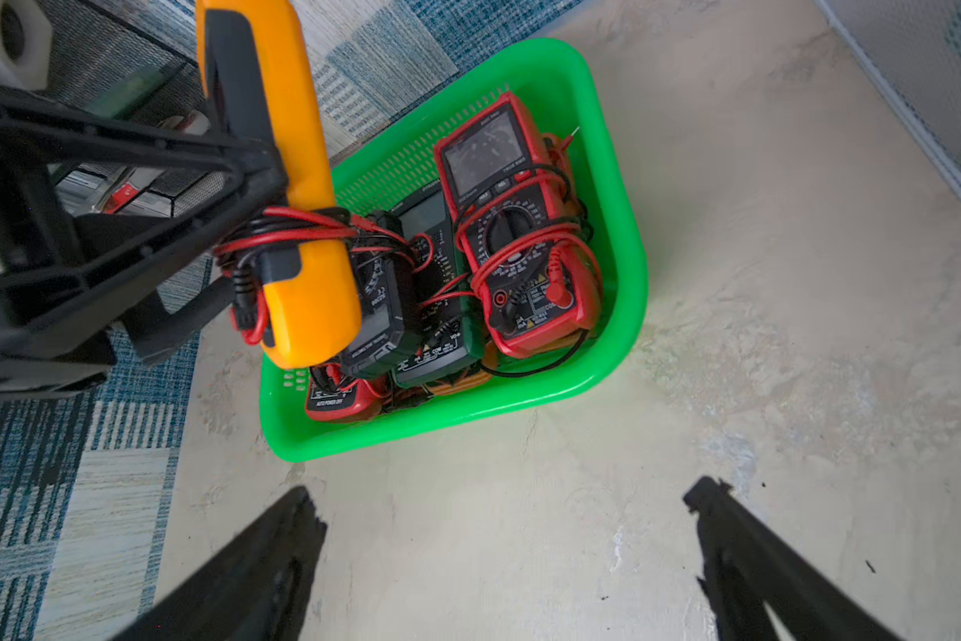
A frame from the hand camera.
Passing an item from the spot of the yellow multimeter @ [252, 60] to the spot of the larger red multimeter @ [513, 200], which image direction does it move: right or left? right
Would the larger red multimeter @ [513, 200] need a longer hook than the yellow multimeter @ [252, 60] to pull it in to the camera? yes
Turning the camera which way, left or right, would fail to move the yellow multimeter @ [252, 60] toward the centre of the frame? right
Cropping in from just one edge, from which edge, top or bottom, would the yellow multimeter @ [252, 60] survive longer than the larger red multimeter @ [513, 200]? bottom
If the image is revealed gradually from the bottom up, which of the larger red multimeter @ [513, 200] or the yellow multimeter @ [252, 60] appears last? the yellow multimeter
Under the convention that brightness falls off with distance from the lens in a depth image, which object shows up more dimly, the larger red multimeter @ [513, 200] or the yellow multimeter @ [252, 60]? the larger red multimeter
